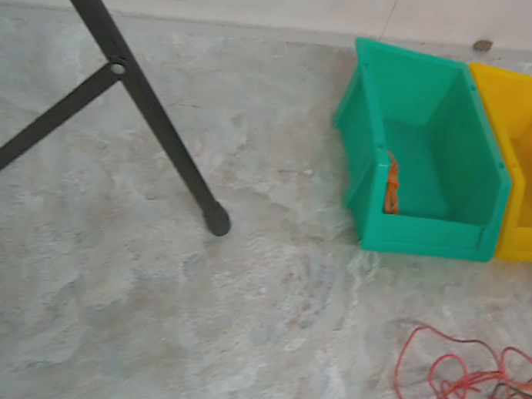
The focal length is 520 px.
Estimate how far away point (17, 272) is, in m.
0.333
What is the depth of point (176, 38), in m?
0.501
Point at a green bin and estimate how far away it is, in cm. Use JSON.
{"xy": [409, 112], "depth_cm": 53.8}
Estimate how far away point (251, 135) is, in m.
0.462
